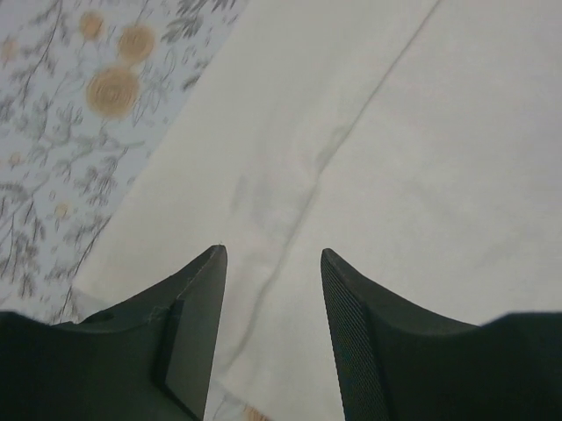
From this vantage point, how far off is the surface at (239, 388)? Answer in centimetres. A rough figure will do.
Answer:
24 cm
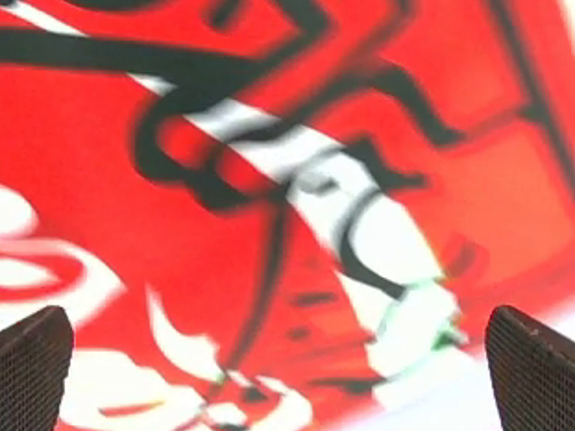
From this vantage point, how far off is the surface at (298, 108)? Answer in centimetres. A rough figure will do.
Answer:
16 cm
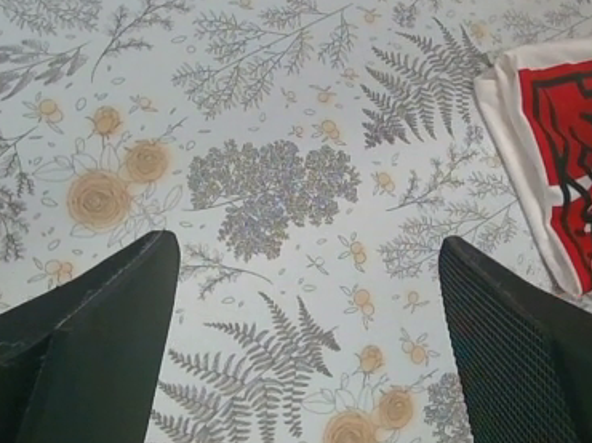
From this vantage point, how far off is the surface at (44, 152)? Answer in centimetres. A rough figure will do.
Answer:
41 cm
